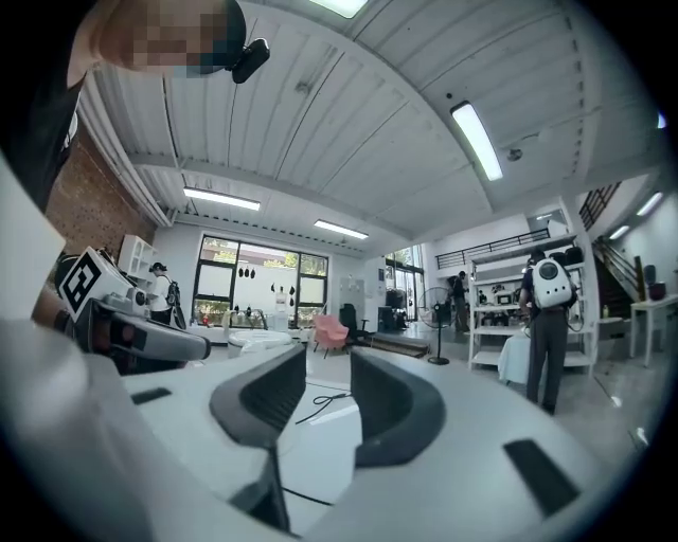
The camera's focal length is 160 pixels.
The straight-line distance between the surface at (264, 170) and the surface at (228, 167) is 0.5 m.
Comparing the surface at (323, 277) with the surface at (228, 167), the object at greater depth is the surface at (323, 277).
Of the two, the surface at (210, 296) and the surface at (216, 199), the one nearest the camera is the surface at (216, 199).
